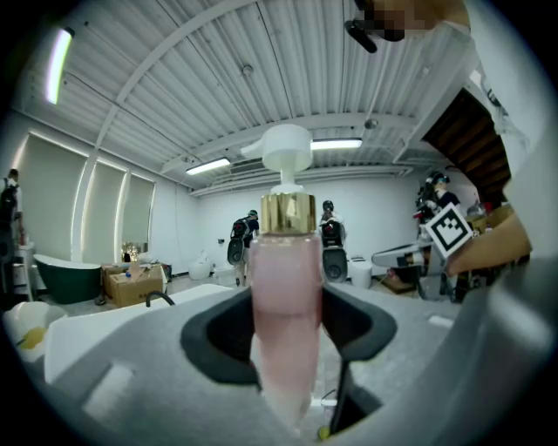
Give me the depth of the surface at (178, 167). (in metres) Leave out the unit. 2.73
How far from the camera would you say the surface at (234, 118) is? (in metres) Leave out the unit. 1.69
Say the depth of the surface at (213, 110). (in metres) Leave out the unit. 1.46
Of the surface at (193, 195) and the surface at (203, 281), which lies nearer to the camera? surface at (203, 281)
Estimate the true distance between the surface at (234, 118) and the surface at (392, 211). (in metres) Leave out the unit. 4.01
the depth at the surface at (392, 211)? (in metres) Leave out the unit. 2.81
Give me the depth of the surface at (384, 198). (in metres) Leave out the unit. 2.89
